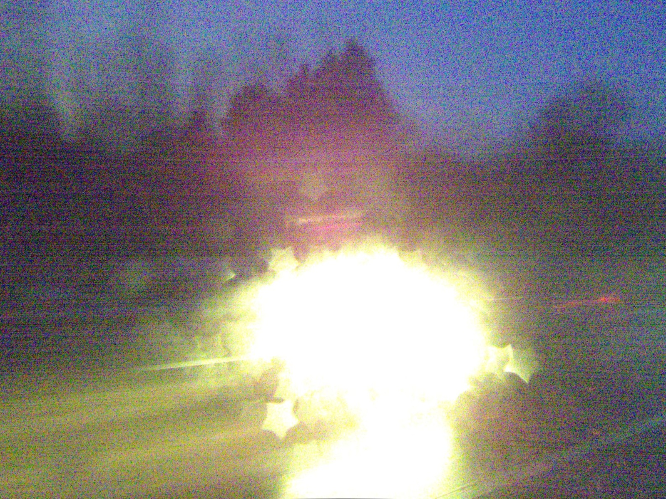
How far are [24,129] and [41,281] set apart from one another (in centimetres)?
939

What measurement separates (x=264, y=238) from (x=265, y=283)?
2.72 meters

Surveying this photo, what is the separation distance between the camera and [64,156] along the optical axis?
15.8m

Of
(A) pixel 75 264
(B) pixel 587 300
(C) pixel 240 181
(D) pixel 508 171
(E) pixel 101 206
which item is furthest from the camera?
(D) pixel 508 171

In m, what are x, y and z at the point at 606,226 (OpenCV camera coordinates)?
(18.43, -1.53, 27.04)

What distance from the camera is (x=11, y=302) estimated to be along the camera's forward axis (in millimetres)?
9867

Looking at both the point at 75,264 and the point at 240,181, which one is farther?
the point at 240,181

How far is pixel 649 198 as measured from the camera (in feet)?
93.3

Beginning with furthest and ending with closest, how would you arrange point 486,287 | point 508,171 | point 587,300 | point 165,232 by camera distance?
point 508,171 → point 165,232 → point 587,300 → point 486,287

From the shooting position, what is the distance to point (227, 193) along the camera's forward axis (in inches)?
626

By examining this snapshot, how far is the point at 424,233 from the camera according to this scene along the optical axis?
1974cm

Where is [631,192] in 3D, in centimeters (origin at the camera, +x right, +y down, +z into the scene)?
(2119, -390, 2847)

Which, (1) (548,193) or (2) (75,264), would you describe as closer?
(2) (75,264)

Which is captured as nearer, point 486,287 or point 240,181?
point 486,287

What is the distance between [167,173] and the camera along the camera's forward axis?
15943 mm

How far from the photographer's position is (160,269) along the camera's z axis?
12.8 metres

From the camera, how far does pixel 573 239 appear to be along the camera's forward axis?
2572cm

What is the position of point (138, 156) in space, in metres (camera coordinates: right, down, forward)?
(-7.28, -3.37, 15.63)

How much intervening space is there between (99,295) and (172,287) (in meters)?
1.86

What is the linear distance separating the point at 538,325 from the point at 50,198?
13586mm

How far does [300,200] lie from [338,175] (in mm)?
3861

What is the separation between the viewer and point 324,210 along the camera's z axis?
17.9m

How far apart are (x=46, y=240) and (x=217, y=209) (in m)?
5.21
